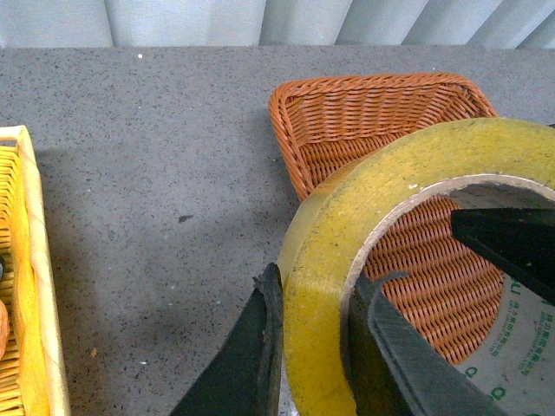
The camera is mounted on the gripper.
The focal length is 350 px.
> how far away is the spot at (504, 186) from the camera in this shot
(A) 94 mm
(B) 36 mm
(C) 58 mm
(A) 94 mm
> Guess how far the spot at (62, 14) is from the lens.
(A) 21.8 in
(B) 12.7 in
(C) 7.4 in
(B) 12.7 in
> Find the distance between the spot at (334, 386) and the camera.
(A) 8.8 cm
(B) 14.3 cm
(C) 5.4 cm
(A) 8.8 cm
